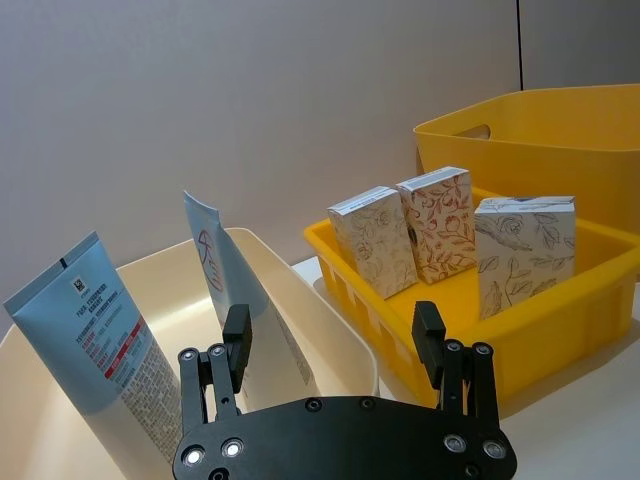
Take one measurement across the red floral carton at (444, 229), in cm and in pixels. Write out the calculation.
Real size: about 10.3 cm
Opposite edges: (431, 172), (455, 274)
Apparent size = sqrt((455 - 431)^2 + (274 - 172)^2) = 105 px
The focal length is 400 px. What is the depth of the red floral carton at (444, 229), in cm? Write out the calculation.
Depth = focal length * real size / apparent size = 400 * 10.3 / 105 = 39.2 cm
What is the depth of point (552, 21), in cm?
54.7
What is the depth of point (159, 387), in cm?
21.2
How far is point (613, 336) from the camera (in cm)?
27.0
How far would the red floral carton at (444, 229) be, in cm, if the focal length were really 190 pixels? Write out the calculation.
Depth = focal length * real size / apparent size = 190 * 10.3 / 105 = 18.6 cm
